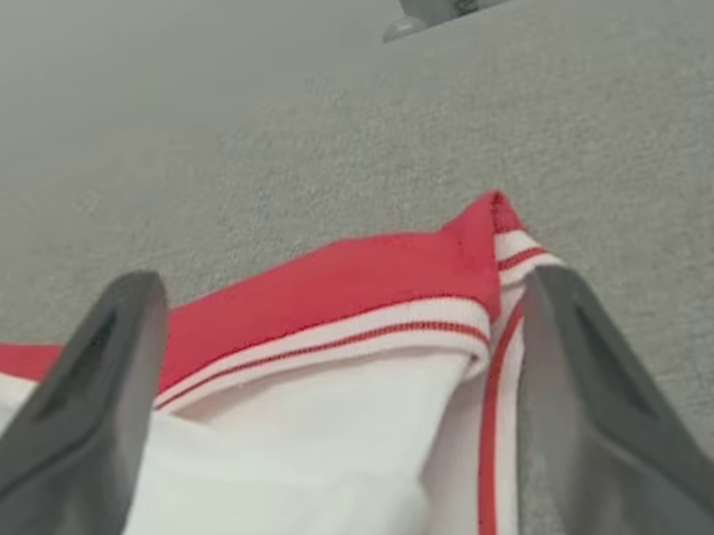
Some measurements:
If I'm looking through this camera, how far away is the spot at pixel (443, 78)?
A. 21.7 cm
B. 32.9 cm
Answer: B. 32.9 cm
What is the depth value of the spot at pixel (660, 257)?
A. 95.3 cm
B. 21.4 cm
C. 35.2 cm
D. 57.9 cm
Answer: B. 21.4 cm
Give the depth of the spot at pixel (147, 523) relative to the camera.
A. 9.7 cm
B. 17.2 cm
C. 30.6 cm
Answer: B. 17.2 cm
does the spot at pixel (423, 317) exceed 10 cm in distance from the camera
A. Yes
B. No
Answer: A. Yes
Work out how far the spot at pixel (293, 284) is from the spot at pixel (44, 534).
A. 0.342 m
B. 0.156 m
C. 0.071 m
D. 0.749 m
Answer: B. 0.156 m
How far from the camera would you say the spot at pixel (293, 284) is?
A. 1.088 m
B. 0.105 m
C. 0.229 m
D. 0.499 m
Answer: C. 0.229 m
